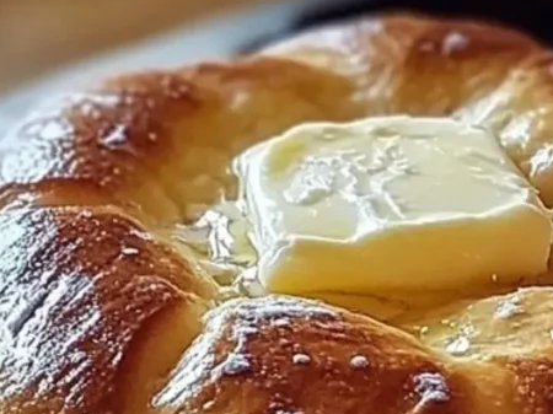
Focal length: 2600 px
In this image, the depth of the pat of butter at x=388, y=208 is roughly 448 mm.
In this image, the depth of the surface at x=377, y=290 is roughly 438 mm.
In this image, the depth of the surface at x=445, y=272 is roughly 441 mm.
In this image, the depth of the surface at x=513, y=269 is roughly 444 mm.
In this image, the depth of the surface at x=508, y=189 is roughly 455 mm.
